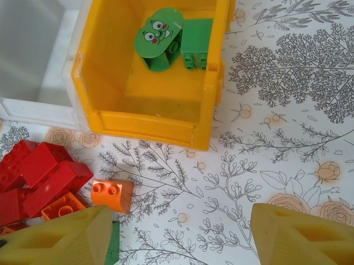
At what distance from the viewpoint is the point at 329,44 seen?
222 mm

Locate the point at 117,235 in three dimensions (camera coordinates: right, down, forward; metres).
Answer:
(-0.063, 0.105, 0.218)

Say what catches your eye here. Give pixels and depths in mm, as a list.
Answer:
- green brick [196,41]: 212 mm
- yellow bin [144,118]: 195 mm
- small orange brick [111,194]: 200 mm

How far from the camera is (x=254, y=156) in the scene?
21.3 cm

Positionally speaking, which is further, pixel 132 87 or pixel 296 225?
pixel 132 87

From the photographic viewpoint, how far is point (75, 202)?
0.228 meters

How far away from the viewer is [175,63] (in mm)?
248

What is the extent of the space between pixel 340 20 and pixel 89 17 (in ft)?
0.827

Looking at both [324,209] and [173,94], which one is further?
[173,94]

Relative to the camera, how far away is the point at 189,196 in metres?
0.217

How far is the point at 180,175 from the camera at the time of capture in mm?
223

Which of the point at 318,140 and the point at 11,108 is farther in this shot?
the point at 11,108

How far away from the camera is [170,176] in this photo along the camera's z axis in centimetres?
22.5

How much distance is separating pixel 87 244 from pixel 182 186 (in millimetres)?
154

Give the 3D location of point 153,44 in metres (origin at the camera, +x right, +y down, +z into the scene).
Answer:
(-0.025, -0.090, 0.221)

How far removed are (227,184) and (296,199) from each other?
0.063 metres

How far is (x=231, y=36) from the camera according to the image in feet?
0.805
